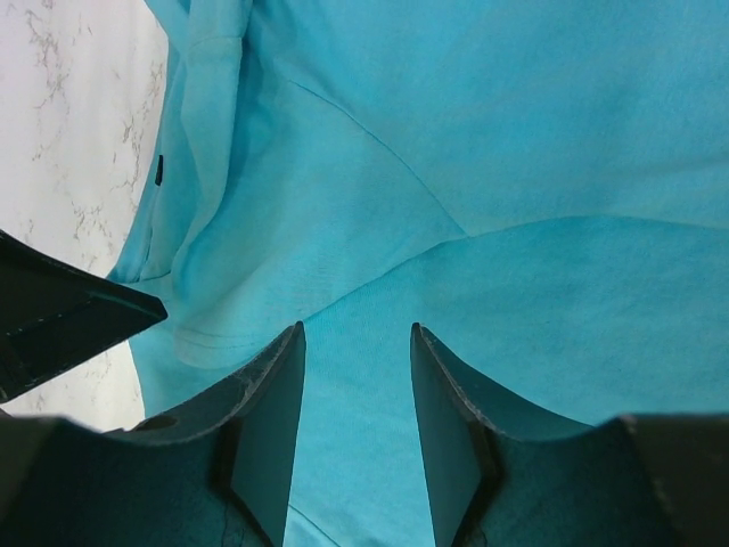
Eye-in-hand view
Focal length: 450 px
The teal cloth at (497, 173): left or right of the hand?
Right

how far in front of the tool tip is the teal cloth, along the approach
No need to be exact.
6 cm

